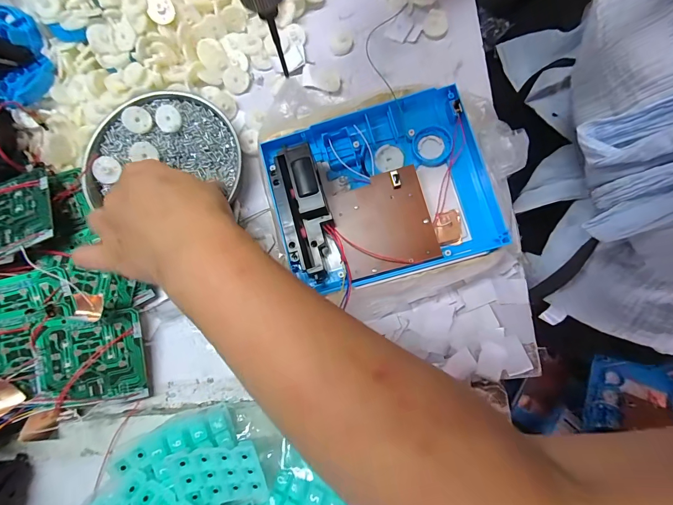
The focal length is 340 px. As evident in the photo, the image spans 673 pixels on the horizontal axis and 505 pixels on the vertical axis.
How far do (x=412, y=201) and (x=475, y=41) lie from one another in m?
0.183

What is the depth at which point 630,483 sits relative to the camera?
0.118m

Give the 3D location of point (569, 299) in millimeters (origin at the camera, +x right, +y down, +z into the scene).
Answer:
(237, 48, 346)

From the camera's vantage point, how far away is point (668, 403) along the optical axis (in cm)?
57.2

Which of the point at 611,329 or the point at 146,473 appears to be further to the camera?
the point at 611,329

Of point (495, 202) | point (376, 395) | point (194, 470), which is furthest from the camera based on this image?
point (495, 202)

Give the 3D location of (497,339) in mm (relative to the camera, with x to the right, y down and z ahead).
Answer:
(131, 71, 278)

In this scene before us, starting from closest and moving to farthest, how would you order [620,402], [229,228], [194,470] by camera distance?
[229,228] → [194,470] → [620,402]

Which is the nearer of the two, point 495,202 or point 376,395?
point 376,395

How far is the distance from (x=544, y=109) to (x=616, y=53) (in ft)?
0.517

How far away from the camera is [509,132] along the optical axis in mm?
266

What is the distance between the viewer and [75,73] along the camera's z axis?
31.0cm

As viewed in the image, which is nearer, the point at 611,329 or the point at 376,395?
the point at 376,395

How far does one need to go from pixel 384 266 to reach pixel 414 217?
0.044 metres

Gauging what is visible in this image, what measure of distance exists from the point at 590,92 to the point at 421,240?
15.9 centimetres

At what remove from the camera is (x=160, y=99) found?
308 mm

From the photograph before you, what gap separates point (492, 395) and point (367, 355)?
6.36 inches

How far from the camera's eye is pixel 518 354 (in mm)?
279

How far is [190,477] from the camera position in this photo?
0.230 metres

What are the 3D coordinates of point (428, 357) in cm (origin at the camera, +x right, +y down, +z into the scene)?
(7.4, 8.4, 27.3)

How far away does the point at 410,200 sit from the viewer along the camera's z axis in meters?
0.260

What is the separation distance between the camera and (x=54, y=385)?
0.260 meters

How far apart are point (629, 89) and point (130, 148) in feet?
1.233
